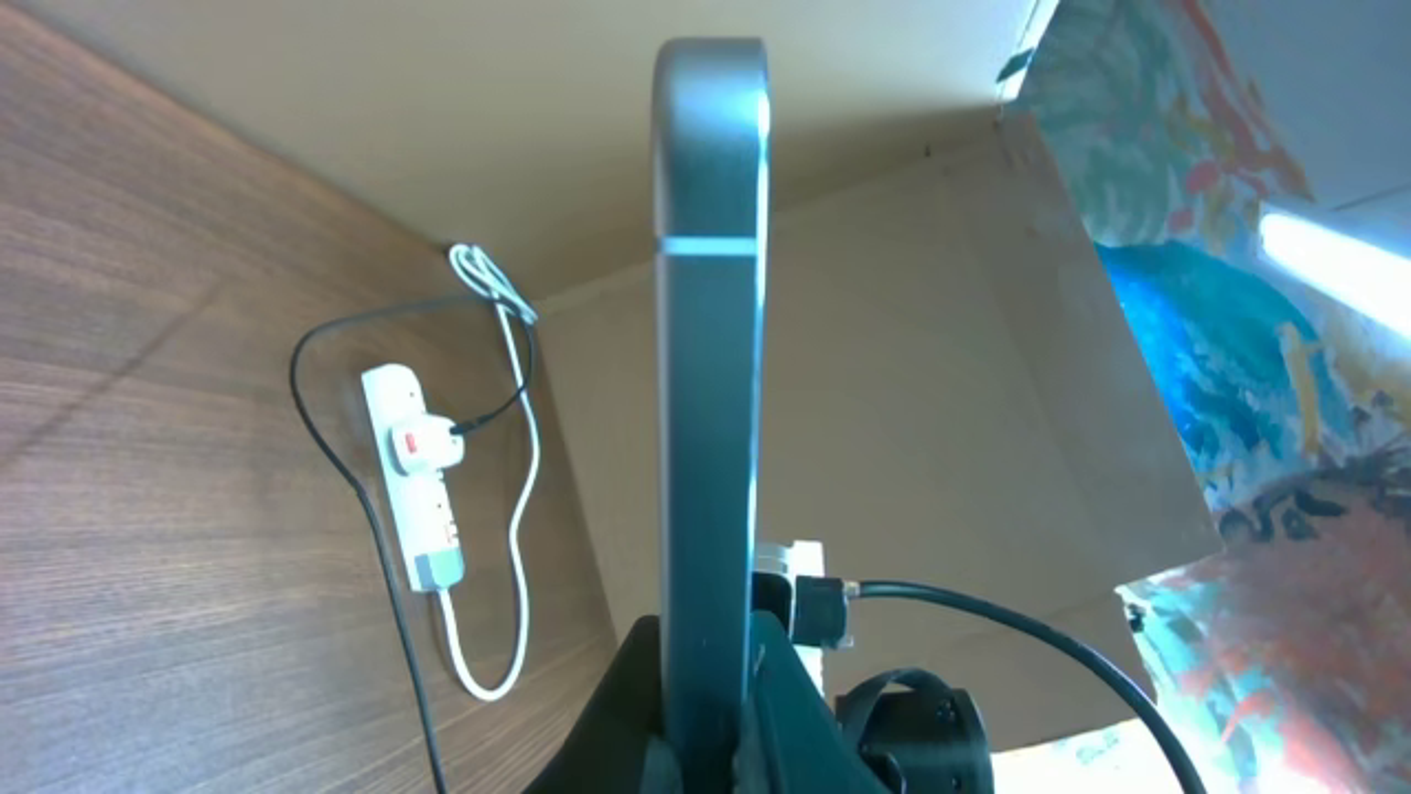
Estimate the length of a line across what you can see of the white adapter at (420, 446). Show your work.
Actual size ≈ 20.3 cm
Opposite edges: (401, 365), (453, 584)
Size in pixels = √((453 − 401)² + (584 − 365)²) = 225 px
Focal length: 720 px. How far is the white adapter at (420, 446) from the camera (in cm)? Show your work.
Depth = focal length × actual size / size in pixels = 720 × 20.3 / 225 = 65.0 cm
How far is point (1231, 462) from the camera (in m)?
2.117
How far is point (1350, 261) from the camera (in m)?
1.890
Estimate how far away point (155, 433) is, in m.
0.424
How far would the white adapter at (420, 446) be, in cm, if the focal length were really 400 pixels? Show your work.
Depth = focal length × actual size / size in pixels = 400 × 20.3 / 225 = 36.1 cm
